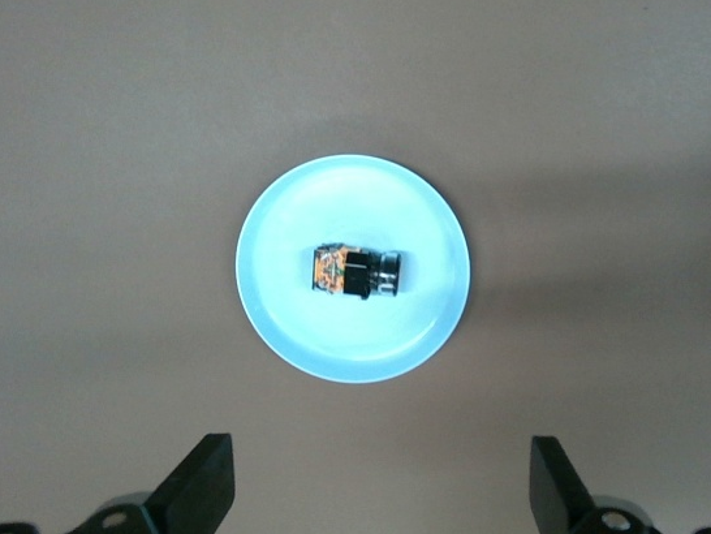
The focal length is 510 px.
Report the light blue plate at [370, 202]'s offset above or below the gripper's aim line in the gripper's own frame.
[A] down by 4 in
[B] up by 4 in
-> [B] up by 4 in
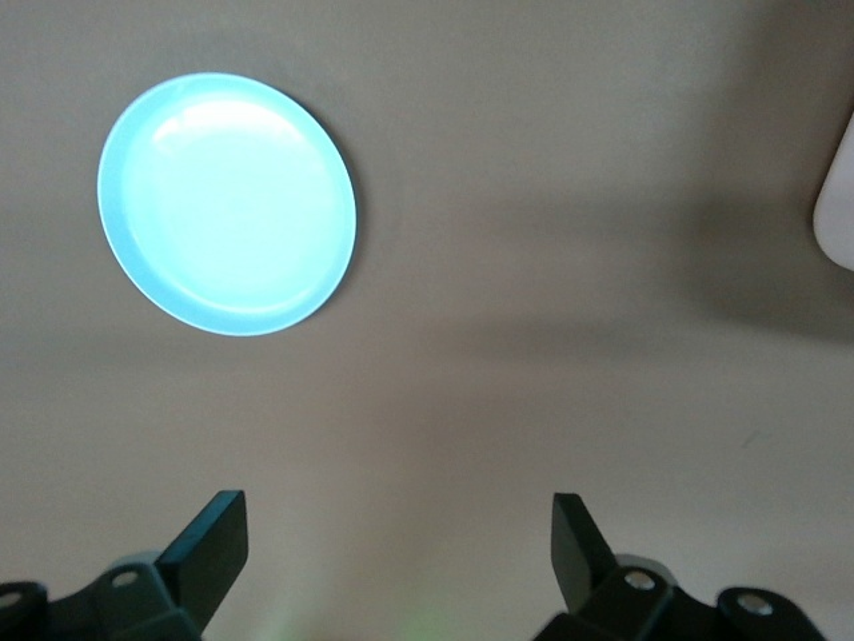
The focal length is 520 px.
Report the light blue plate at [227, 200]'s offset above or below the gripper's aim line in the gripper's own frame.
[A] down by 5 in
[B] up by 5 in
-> [B] up by 5 in
